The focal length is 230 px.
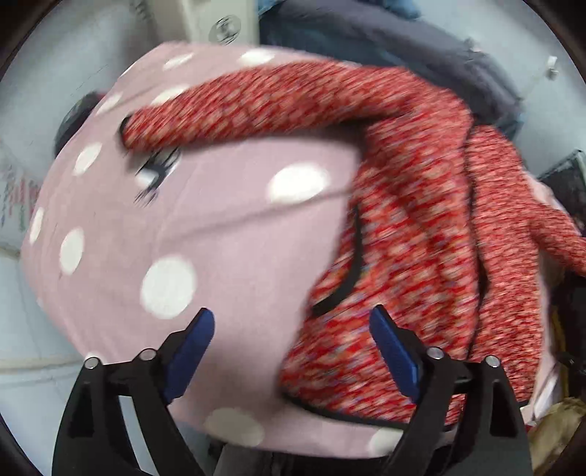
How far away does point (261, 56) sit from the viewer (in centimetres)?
33.6

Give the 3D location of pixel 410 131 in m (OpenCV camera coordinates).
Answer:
(0.138, -0.135, 0.211)

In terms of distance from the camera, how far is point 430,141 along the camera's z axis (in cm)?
19.6

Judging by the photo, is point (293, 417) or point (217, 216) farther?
point (217, 216)

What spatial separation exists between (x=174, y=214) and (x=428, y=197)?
27.7 cm

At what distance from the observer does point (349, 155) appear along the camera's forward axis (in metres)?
0.274

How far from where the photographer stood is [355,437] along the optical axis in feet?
0.590

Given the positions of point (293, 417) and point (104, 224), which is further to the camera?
point (104, 224)

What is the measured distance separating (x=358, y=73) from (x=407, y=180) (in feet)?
0.544

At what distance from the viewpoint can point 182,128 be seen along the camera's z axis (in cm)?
23.6

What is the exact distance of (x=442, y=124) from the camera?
7.75 inches

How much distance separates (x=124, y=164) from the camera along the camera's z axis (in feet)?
0.828

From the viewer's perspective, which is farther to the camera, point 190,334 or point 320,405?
point 320,405

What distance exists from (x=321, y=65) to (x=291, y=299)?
0.972 feet

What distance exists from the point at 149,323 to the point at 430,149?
358 millimetres

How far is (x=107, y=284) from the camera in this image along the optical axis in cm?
20.7

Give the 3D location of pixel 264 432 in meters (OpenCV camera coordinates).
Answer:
(-0.027, 0.193, 0.178)
